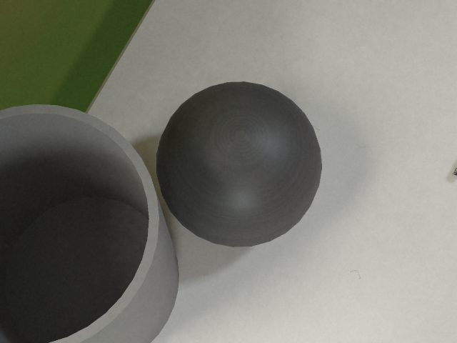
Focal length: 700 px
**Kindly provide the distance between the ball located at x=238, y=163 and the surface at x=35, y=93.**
16.5 centimeters.

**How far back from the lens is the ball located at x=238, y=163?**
25.2 centimeters.

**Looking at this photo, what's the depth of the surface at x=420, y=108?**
32.9 centimeters.

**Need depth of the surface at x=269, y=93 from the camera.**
26.9 centimeters.

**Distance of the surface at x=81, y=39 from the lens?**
39.6 centimeters.

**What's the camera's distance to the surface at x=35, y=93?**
37.2 centimeters.

